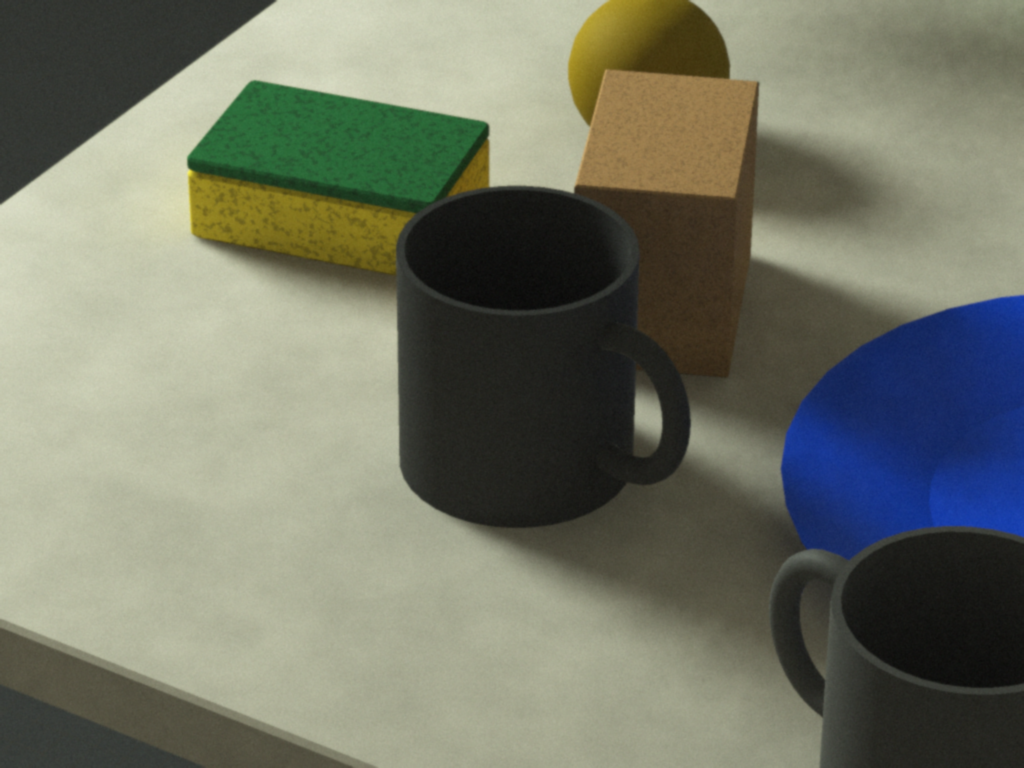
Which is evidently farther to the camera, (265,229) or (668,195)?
(265,229)

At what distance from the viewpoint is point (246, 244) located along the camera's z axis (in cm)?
143.4

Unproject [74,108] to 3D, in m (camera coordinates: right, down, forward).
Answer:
(-0.412, -0.260, 3.410)

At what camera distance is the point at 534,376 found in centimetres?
124.8

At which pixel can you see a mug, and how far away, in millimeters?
(921, 630), 1153 millimeters

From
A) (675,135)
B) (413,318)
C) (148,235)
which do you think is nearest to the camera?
(413,318)

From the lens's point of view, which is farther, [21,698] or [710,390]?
[21,698]

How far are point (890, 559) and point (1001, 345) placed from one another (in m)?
0.248

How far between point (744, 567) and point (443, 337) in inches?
5.24

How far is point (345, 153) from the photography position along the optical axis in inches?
56.10

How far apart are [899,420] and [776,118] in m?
0.239

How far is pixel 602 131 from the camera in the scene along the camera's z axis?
1357 millimetres

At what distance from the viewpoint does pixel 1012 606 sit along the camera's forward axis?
3.748ft

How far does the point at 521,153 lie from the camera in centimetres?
149.9

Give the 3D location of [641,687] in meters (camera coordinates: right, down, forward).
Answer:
(0.043, 0.102, 1.211)

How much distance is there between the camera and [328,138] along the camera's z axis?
1.435m

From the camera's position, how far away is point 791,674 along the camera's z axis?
1.171 meters

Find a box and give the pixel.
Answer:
(680, 202)

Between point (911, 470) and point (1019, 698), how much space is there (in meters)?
0.242
